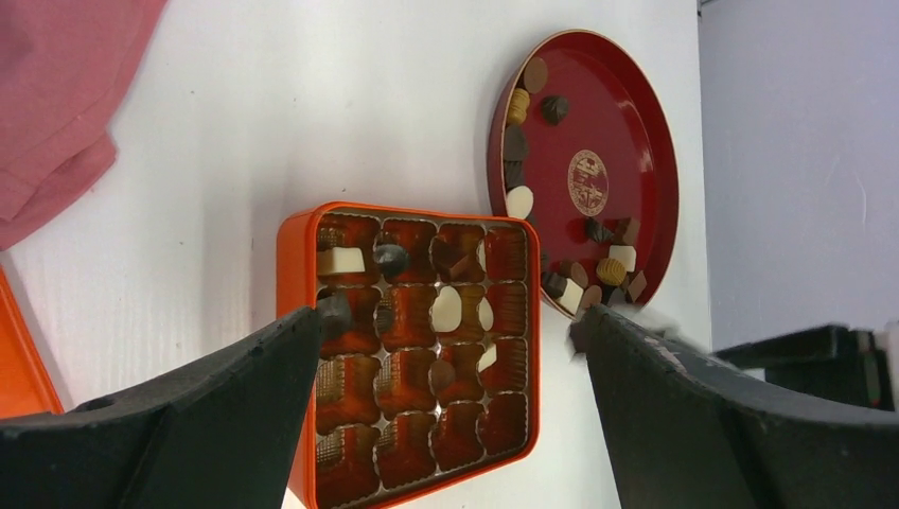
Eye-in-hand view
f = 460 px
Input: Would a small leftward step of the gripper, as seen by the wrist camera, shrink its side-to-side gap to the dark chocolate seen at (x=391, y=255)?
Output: yes
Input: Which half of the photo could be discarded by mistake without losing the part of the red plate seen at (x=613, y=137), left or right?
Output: left
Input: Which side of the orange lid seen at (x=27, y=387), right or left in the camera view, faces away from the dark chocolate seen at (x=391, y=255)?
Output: left
